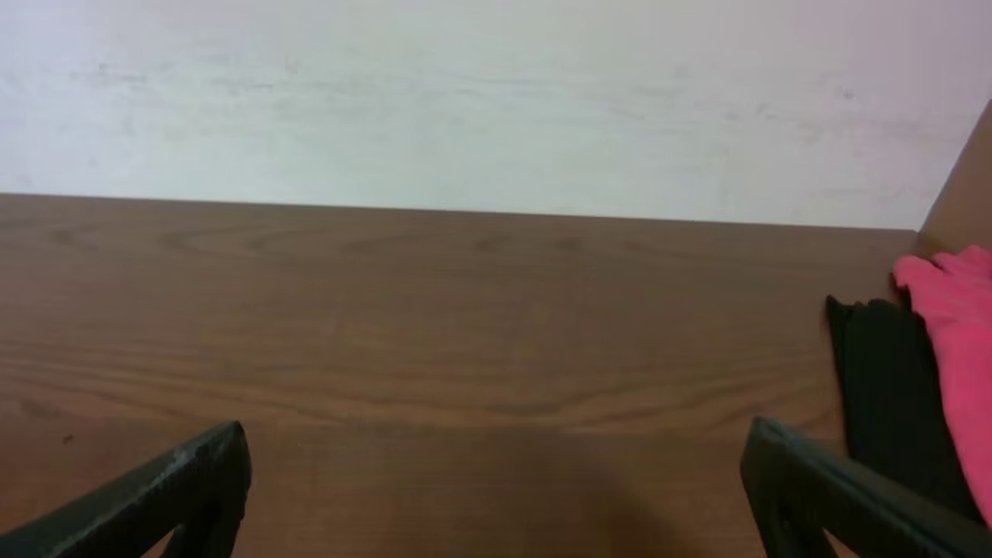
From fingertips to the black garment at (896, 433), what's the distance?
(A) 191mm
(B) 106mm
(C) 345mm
(C)
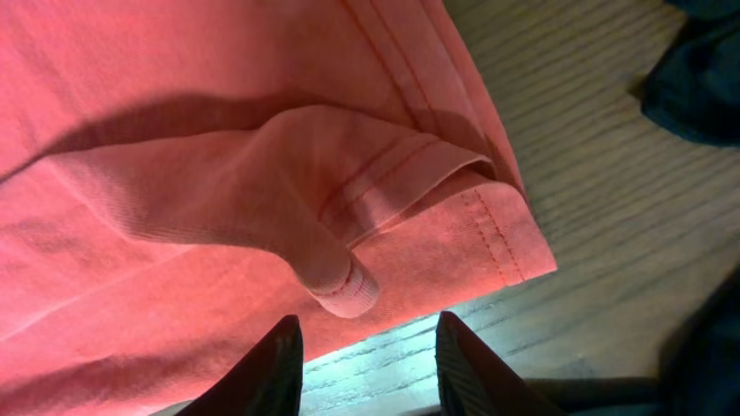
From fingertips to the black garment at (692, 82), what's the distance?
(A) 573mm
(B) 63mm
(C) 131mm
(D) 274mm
(C)
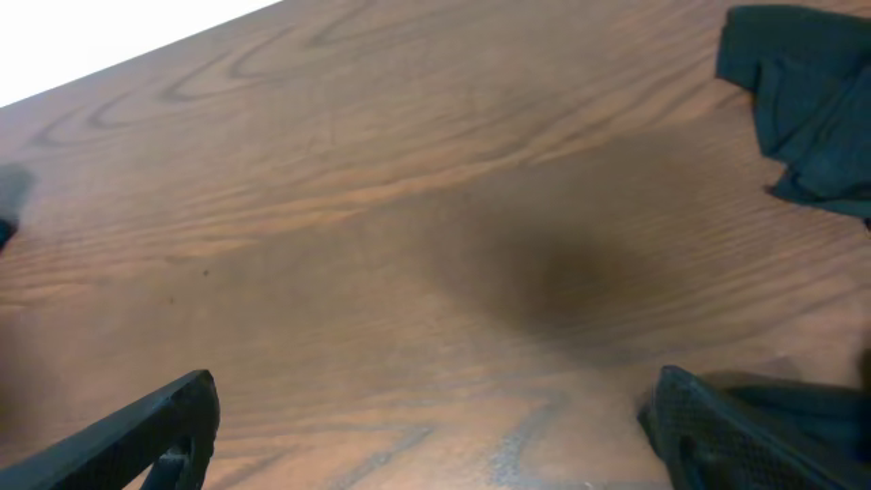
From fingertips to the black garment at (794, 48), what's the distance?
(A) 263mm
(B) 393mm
(B)
